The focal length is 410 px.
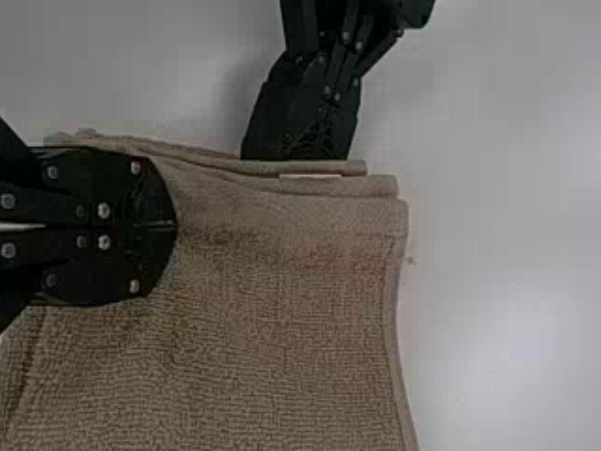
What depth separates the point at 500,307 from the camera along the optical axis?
11.14 inches

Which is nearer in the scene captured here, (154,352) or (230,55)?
(154,352)

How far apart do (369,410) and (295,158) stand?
135 millimetres

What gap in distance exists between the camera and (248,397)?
0.641 feet

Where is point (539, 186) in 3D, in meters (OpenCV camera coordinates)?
(0.194, -0.031, 0.322)

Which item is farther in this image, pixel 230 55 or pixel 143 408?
pixel 230 55

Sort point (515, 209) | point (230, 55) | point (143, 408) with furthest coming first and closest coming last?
point (515, 209) > point (230, 55) > point (143, 408)

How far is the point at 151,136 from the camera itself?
22.5cm

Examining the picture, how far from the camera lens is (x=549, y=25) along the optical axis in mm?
372

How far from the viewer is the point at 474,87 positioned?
320 mm

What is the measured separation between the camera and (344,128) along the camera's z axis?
221 mm

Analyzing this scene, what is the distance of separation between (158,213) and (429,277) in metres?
0.17

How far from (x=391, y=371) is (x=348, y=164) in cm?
11.6

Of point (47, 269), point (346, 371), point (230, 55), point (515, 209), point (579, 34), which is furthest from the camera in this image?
point (579, 34)

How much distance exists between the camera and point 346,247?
22.5 centimetres

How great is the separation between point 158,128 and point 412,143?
16.8cm

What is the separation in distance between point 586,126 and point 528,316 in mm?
195

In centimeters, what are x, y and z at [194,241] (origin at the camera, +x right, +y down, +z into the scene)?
(-5.4, 0.8, 20.9)

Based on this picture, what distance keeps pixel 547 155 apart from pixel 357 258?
218 millimetres

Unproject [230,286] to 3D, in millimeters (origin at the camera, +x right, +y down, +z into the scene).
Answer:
(-36, 31, 210)

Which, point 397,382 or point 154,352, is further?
point 397,382

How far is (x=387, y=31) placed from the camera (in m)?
0.22

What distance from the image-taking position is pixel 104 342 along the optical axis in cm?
18.5
